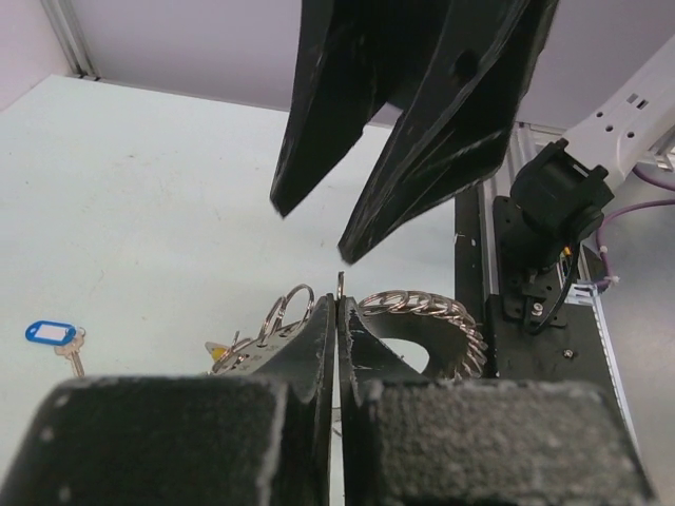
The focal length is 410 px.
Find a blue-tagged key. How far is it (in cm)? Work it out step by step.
Position in the image: (45, 332)
Edge pixels: (27, 329), (74, 336)
Apparent size = sqrt((74 - 27)^2 + (336 - 329)^2) = 48 px
Physical size ≈ 4.9 cm
Distance = focal length * physical size / apparent size = 410 * 4.9 / 48 = 41.9 cm
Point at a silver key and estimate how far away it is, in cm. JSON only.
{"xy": [69, 350], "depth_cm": 39.8}
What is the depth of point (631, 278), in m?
0.51
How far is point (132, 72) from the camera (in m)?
0.77
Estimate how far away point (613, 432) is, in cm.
3.1
